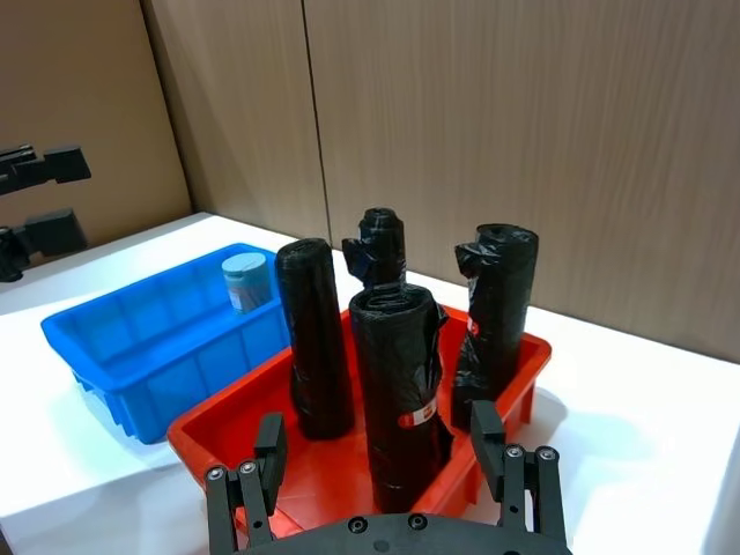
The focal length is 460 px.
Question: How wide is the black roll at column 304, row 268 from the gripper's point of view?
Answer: Something like 3.8 centimetres.

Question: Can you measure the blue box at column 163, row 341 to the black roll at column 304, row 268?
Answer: Somewhere around 29.9 centimetres.

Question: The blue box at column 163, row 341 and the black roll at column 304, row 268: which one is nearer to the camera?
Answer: The black roll, by the look of it.

